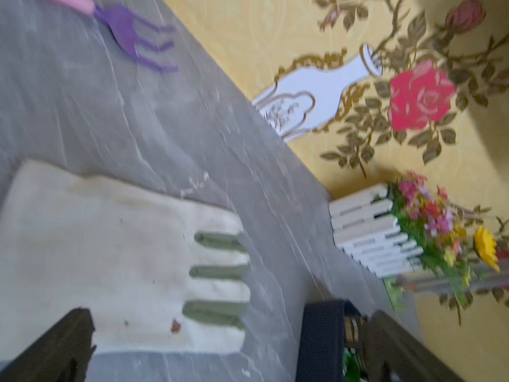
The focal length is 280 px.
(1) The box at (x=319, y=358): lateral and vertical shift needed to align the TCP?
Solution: right: 4.8 inches, down: 10.7 inches
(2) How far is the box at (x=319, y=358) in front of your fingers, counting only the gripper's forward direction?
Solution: 5.9 inches
